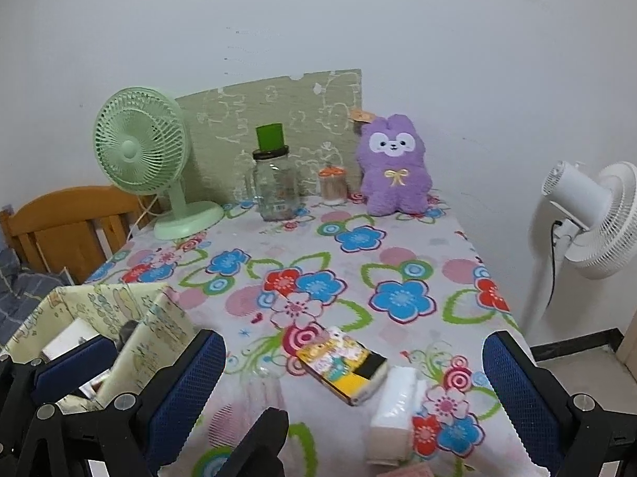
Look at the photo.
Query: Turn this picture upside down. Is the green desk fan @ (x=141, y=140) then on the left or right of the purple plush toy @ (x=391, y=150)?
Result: right
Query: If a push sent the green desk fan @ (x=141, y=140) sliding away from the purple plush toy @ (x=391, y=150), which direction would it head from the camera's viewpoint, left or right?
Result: left
